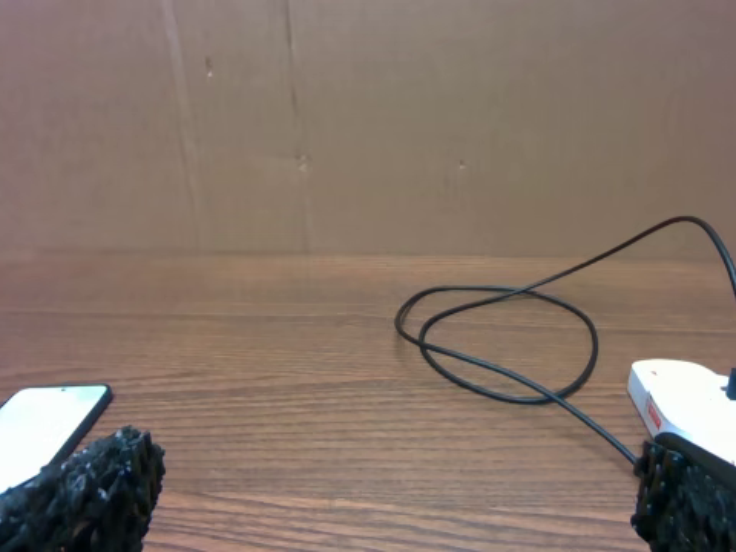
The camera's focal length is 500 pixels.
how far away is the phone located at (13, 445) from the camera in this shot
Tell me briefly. It's roughly 35.7 cm from the lens.
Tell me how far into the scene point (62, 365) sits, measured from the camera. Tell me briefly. Close to 45.7 cm.
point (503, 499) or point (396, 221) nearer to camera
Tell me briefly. Point (503, 499), I think.
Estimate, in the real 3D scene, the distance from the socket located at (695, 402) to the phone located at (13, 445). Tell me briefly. roughly 44.6 cm
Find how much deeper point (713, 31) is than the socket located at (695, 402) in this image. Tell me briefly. Around 20.0 cm deeper.
